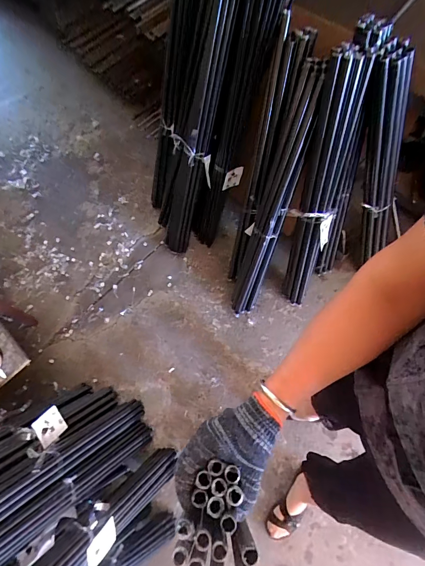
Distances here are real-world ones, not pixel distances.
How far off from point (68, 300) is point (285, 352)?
3.027 feet

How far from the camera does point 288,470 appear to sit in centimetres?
111.5

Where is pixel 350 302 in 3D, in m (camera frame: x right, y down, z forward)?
(0.150, 0.022, 0.346)

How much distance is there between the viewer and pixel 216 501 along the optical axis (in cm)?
33.6

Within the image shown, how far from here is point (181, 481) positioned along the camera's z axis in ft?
1.165

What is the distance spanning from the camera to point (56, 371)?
122.4cm

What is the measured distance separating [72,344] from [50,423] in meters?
0.412

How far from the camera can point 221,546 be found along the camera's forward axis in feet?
1.042

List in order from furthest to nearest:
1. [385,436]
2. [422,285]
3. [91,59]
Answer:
[91,59], [385,436], [422,285]

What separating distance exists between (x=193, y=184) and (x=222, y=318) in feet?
1.801

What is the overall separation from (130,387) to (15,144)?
1.361 m

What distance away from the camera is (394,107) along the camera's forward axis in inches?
32.77

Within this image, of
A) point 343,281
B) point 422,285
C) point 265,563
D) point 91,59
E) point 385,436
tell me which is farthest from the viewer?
point 91,59

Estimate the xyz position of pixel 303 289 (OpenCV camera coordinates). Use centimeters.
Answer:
(37.2, 2.8, 130.0)

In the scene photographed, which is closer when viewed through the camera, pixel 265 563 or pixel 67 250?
pixel 265 563

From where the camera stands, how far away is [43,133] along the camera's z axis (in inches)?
61.96

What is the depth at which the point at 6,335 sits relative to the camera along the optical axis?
1051 millimetres

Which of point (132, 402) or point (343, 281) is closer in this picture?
point (132, 402)

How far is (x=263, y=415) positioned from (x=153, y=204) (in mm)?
1261

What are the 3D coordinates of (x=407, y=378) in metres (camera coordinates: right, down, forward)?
(0.192, 0.094, 0.313)

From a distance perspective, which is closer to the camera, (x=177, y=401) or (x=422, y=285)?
(x=422, y=285)

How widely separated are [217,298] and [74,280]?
0.619 metres

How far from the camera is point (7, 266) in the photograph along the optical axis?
1.409m
